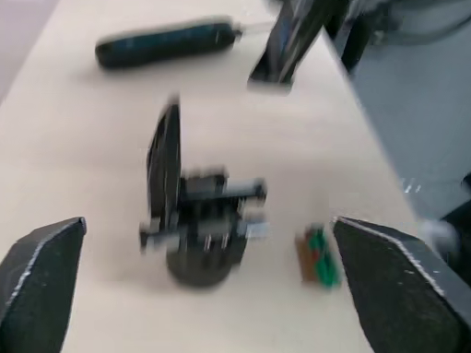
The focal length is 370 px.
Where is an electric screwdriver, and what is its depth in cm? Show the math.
Pixel: (164, 43)
Edge pixels: (166, 27), (171, 59)
Size in the image = √((171 - 166)² + (59 - 27)²) = 32 px
True size ≈ 3.6 cm
Depth = focal length · true size / size in the image = 370 · 3.6 / 32 = 41.6 cm
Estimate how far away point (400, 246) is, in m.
0.074
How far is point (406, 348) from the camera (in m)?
0.071
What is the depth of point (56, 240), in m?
0.080
